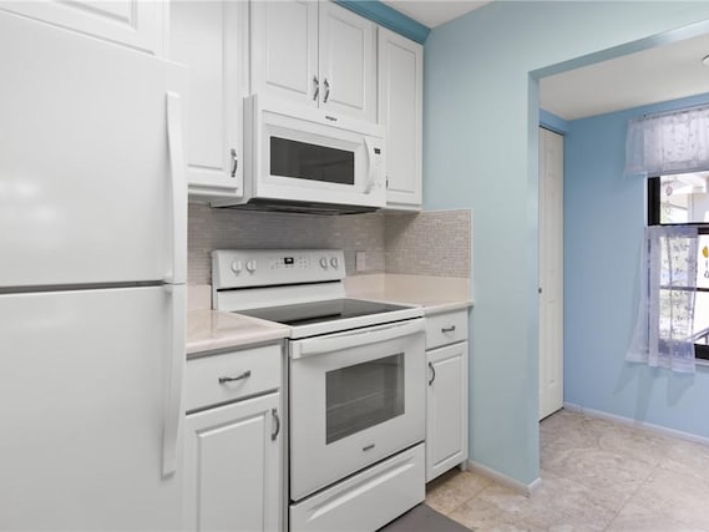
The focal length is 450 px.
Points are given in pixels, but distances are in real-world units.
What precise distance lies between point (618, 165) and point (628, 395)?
1642 mm

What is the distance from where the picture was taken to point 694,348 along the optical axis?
116 inches

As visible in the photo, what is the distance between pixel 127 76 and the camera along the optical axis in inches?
42.3

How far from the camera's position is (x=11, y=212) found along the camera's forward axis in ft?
3.09

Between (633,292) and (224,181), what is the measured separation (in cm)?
290

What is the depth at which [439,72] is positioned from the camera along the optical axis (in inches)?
100

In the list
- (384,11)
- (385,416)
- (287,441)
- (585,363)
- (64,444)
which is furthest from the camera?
(585,363)

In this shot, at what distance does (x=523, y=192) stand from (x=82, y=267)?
1.89 metres

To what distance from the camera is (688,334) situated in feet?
9.57

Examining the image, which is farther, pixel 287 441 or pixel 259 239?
pixel 259 239

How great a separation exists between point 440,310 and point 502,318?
34 cm

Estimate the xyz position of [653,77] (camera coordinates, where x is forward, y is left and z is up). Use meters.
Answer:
(2.69, -1.78, 1.12)

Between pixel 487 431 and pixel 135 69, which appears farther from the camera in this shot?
pixel 487 431

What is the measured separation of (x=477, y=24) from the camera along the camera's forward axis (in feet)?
7.72

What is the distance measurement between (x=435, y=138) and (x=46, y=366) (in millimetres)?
2151

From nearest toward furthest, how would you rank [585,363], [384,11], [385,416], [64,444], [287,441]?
[64,444]
[287,441]
[385,416]
[384,11]
[585,363]

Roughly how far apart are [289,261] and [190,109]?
2.80 feet

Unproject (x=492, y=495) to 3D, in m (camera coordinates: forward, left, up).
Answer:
(2.20, -0.67, -1.11)

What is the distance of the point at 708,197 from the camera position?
3.02 metres

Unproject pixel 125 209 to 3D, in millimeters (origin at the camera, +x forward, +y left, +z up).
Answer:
(1082, 548, 134)

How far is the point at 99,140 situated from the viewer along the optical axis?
104 cm

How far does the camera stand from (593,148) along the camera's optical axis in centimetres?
338

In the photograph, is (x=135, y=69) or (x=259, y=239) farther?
(x=259, y=239)
